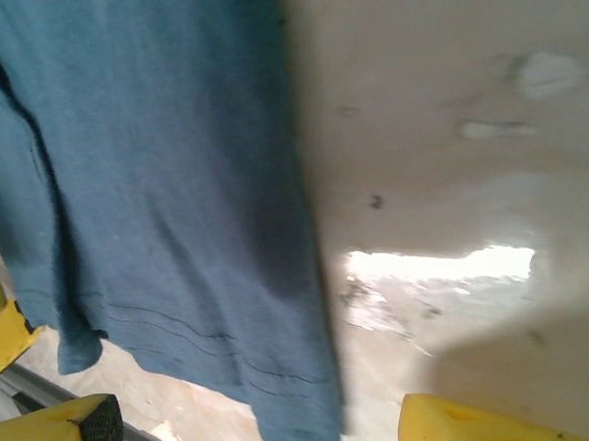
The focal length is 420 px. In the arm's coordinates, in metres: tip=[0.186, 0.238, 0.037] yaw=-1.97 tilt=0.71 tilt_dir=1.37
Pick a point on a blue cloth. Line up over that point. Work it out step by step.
Blue cloth: pixel (122, 127)
Going straight down, the gripper lands at: (317, 355)
Offset right in the image: about -0.062 m
Offset up in the image: about 0.049 m
Image right, in the arm's axes = (cos(yaw), sin(yaw)) = (cos(-1.97), sin(-1.97)) = (-0.389, -0.921)
Image up, in the arm's axes = (-sin(yaw), cos(yaw)) = (0.921, -0.389)
Move = offset right * image right + offset up * image up = -0.062 * (-0.389, -0.921) + 0.049 * (0.921, -0.389) = (0.069, 0.038) m
New position = tip + move = (0.186, 0.238) + (0.069, 0.038) = (0.255, 0.276) m
Distance to move = sqrt(0.069^2 + 0.038^2) = 0.079 m
Lined up already (within 0.02 m)? 0.079 >= 0.02, so no
